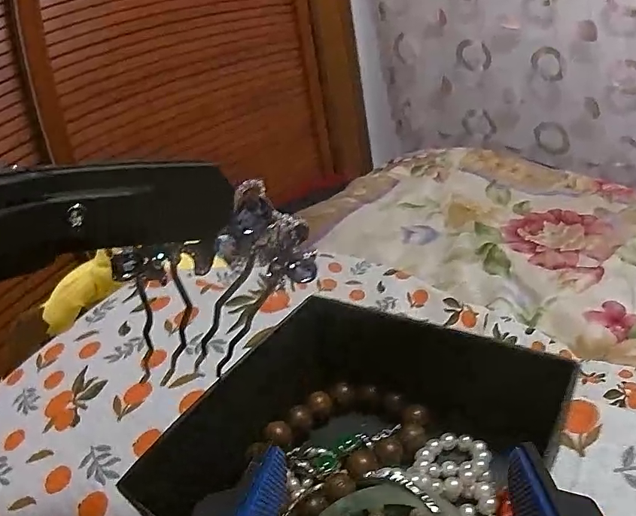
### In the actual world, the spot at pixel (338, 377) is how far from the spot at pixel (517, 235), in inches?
31.9

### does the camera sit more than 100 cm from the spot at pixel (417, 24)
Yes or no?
Yes

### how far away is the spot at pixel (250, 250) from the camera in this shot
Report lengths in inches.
4.8

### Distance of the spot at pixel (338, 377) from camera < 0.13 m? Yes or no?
No

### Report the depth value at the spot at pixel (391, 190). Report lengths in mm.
1129

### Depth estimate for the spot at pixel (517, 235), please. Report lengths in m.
0.920

